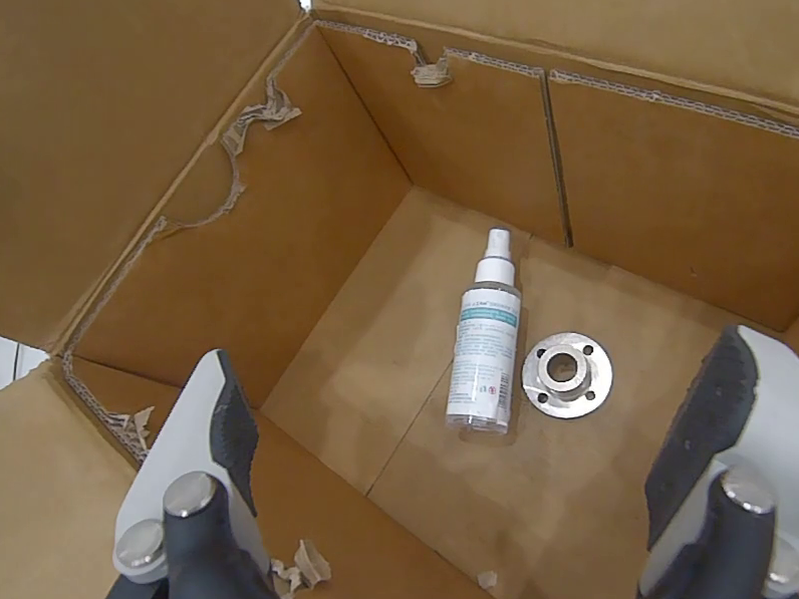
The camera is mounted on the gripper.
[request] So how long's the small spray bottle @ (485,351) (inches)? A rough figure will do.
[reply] 6
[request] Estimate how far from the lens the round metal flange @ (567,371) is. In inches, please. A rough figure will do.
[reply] 12
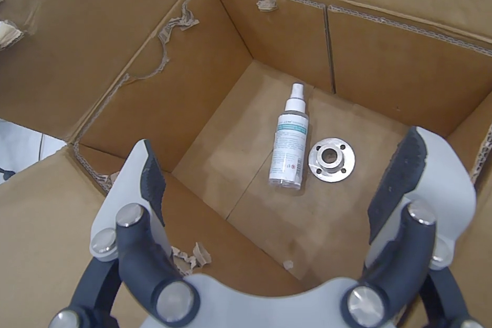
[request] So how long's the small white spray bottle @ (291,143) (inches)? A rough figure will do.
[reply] 5
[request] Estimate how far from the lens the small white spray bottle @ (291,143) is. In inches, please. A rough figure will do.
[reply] 12
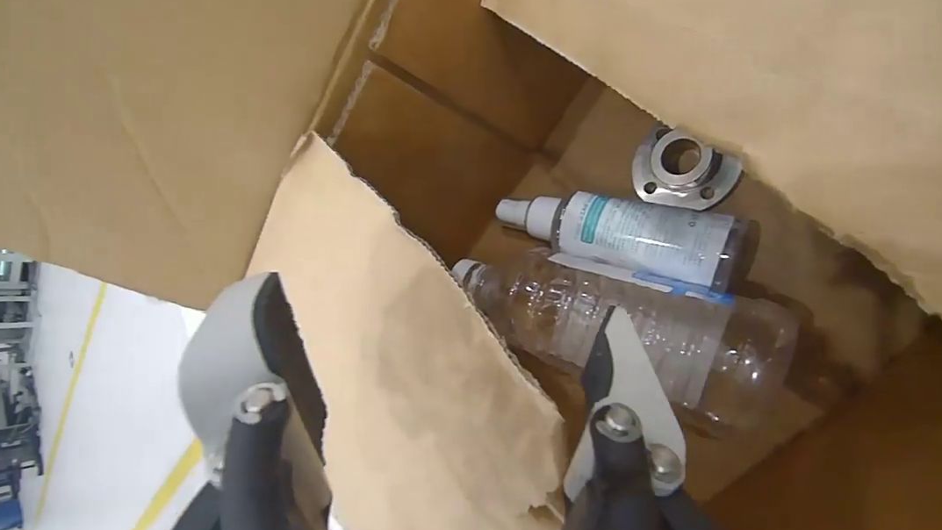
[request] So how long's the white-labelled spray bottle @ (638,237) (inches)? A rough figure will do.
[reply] 6
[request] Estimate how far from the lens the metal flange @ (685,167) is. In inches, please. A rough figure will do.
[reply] 9
